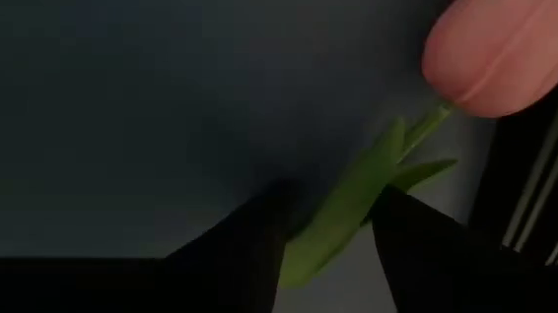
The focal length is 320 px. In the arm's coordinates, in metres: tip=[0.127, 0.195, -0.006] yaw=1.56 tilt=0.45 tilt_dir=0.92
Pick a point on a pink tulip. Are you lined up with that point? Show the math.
Pink tulip: pixel (510, 42)
Going straight down, the gripper lands at: (329, 191)
Gap right in the picture ≈ 0.030 m
Gap up in the picture ≈ 0.055 m
Picture right, in the arm's axes = (cos(yaw), sin(yaw)) = (cos(1.56), sin(1.56)) = (0.011, 1.000)
Picture up, in the arm's axes = (-sin(yaw), cos(yaw)) = (-1.000, 0.011)
Move = gap right · picture right + gap up · picture up = 0.030 · (0.011, 1.000) + 0.055 · (-1.000, 0.011) = (-0.055, 0.031) m
Goal = tip + move = (0.127, 0.195) + (-0.055, 0.031) = (0.072, 0.226) m
Length of the move = √((-0.055)² + 0.031²) = 0.063 m
Lined up (within 0.02 m)? 0.063 ≥ 0.02, so no
